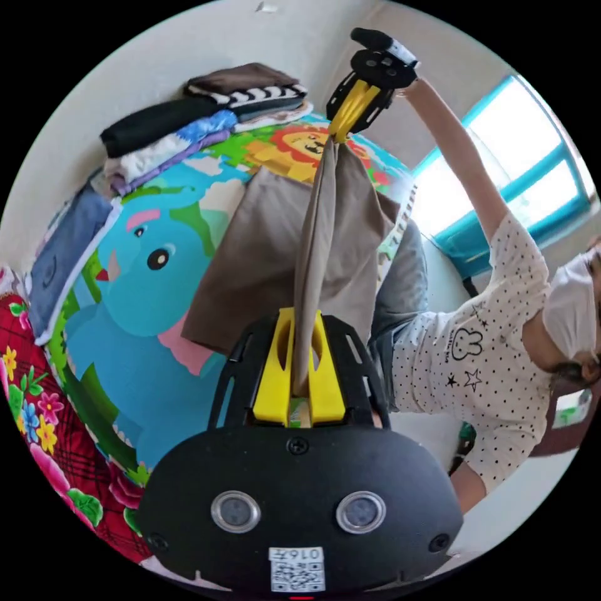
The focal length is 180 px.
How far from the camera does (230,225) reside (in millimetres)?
346

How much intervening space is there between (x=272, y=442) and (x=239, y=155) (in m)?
0.692

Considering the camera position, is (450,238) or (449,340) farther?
(450,238)

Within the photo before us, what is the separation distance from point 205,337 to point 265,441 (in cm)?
29.0

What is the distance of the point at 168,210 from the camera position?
324mm

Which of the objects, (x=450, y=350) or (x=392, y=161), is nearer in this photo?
(x=450, y=350)

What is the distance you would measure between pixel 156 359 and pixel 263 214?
1.229 ft

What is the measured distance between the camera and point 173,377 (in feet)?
0.817

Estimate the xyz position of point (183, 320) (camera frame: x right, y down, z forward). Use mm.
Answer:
(-223, 25, 281)

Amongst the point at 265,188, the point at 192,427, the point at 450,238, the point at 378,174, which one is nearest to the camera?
the point at 192,427

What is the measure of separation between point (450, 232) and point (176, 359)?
2843 millimetres

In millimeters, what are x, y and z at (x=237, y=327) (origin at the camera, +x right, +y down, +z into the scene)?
(-118, 38, 301)

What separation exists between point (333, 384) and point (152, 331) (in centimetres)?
35.1

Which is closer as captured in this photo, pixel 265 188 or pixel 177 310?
pixel 177 310

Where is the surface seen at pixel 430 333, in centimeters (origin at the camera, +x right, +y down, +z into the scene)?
(45.2, 9.7, 52.6)

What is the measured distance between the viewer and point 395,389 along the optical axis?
0.575 m

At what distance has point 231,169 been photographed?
0.406m

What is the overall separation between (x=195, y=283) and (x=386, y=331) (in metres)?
0.723

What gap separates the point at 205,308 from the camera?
295 mm

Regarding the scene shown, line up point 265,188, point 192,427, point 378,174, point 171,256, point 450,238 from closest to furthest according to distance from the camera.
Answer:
1. point 192,427
2. point 171,256
3. point 265,188
4. point 378,174
5. point 450,238

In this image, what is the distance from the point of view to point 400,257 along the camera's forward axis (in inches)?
25.59

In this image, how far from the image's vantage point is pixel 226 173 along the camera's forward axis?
39.9cm

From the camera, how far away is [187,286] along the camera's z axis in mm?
300
